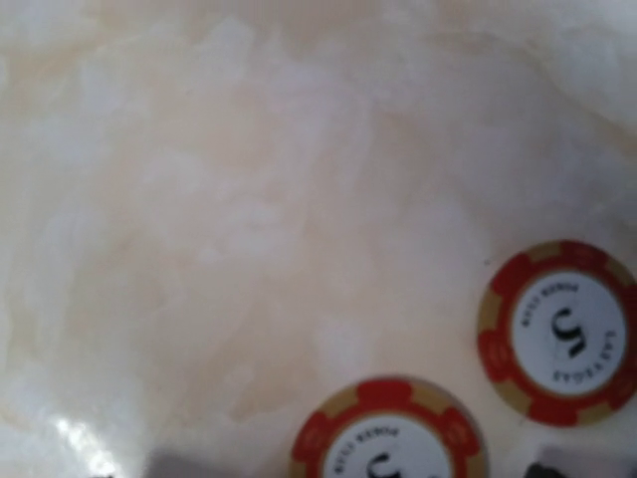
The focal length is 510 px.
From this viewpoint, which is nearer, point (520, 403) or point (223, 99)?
point (520, 403)

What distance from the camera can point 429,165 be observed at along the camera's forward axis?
11.3 cm

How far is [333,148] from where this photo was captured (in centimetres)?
11.6

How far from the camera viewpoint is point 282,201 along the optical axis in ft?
0.374

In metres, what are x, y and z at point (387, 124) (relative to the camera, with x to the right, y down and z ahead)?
(0.017, -0.027, 0.116)

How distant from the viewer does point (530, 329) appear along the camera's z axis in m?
0.100

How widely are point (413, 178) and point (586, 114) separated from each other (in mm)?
47

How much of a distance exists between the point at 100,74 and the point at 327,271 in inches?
3.19

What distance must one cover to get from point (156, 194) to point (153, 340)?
3.4 centimetres

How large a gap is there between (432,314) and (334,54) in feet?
0.219

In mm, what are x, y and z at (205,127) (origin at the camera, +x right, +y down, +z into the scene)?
(-26, -27, 120)

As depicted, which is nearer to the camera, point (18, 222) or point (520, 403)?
point (520, 403)

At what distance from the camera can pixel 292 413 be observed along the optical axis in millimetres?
103

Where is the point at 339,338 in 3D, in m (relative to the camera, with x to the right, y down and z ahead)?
(0.006, 0.021, 0.106)

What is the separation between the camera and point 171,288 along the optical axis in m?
0.111

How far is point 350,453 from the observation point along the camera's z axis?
0.100 m

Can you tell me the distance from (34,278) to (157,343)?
3.7 cm

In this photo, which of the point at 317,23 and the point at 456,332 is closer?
the point at 456,332

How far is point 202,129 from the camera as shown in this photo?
0.393 feet

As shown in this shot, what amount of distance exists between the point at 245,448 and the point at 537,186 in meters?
0.087

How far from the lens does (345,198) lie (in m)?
0.113
